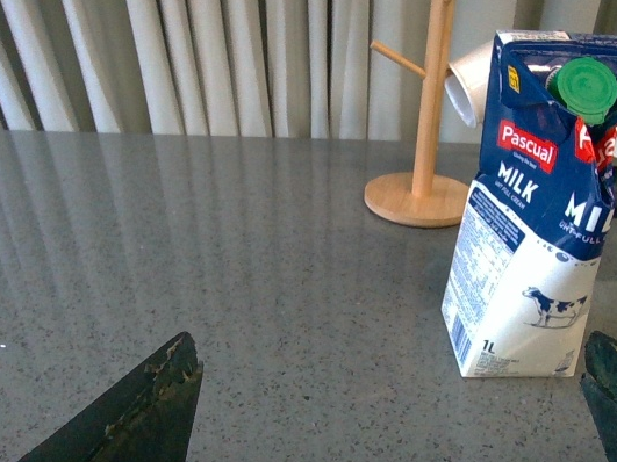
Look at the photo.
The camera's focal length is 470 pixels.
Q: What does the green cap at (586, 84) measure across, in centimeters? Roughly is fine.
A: Around 3 cm, I'd say.
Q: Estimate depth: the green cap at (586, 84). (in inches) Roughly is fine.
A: It's 9 in away.
